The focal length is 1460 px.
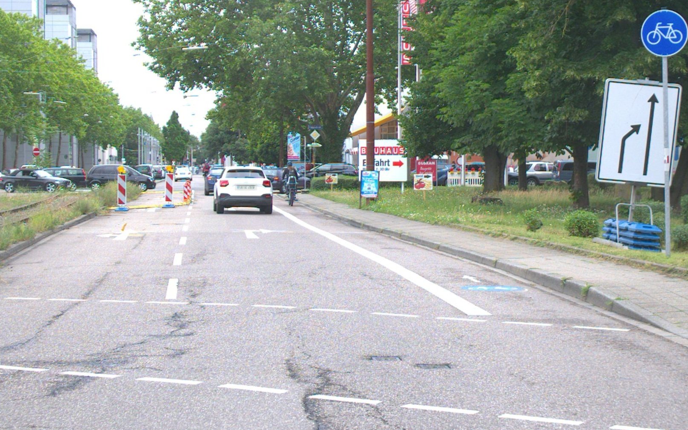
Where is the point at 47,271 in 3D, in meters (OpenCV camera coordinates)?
(-3.90, 0.74, 19.28)

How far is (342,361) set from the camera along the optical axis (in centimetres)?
1087

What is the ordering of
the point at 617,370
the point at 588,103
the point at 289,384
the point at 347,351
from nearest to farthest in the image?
the point at 289,384 → the point at 617,370 → the point at 347,351 → the point at 588,103

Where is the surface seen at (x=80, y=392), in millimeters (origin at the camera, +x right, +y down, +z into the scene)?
(-1679, 1123, 9320)

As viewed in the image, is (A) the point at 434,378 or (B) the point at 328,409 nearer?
(B) the point at 328,409

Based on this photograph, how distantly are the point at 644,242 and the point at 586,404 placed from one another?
12.4 metres

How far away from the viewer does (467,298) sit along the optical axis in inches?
611

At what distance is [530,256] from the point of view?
67.0 feet

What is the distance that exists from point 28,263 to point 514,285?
742cm

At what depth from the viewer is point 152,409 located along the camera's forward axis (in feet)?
28.5

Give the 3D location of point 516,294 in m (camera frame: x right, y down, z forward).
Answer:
(1.88, 0.86, 16.01)

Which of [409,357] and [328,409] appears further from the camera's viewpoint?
[409,357]

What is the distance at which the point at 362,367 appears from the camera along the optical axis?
10535 mm

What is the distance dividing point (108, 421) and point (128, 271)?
11027mm

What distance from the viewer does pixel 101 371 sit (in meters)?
10.3

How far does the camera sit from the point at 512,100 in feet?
135

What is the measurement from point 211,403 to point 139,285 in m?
8.30

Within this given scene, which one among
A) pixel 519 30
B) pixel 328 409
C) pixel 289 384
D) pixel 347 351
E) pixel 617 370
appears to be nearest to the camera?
pixel 328 409

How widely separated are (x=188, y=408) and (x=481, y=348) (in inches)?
138

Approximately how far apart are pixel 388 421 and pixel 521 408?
0.98m

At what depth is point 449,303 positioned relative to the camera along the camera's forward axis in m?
15.0

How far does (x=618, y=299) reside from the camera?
50.8 feet

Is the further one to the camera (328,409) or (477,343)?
(477,343)
